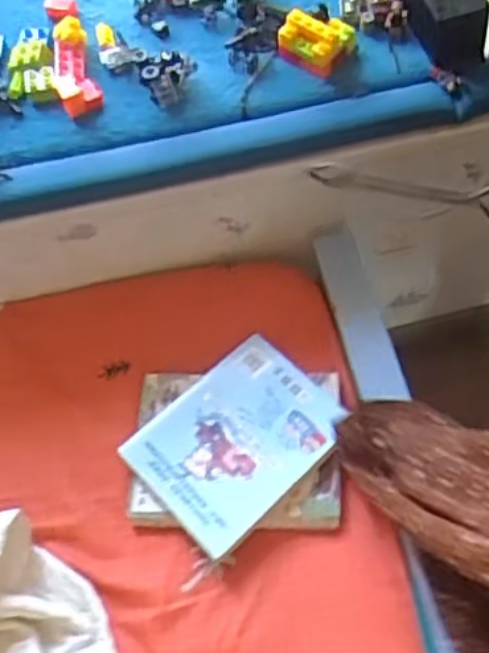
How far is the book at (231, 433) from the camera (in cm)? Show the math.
Opposite edges: (177, 525), (327, 380)
Actual span ≈ 23.7 cm
Span in the image = √((327 - 177)² + (525 - 380)²) = 209 px
Focal length ≈ 800 px
Distance from the camera = focal length · actual span / span in the image = 800 · 23.7 / 209 = 90.7 cm
